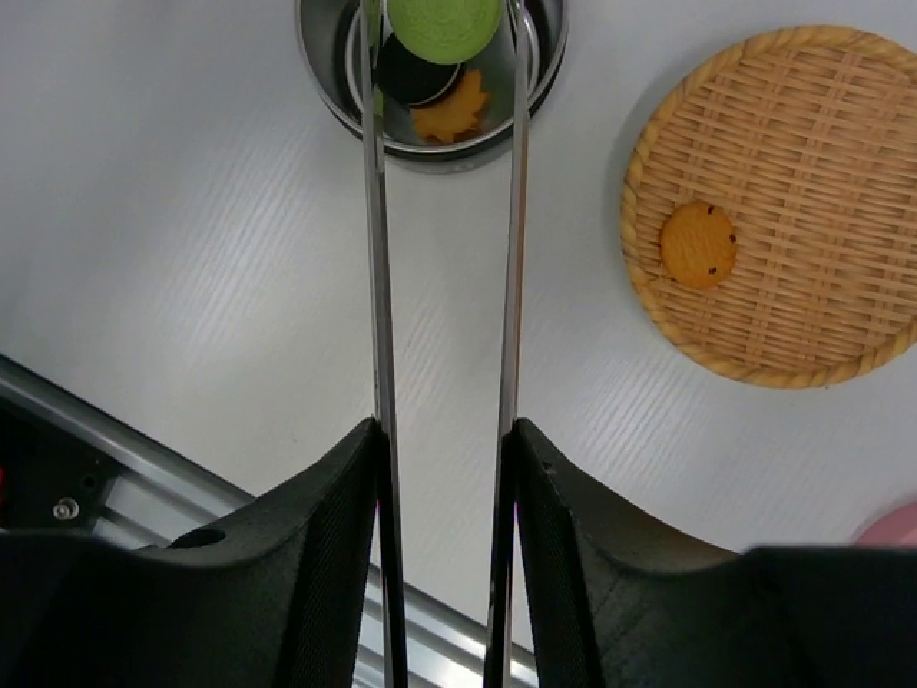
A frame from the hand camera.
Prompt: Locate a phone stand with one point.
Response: can't see any phone stand

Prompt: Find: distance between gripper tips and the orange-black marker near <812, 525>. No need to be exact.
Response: not in view

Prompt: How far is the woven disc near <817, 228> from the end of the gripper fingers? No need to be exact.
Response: about 252 millimetres

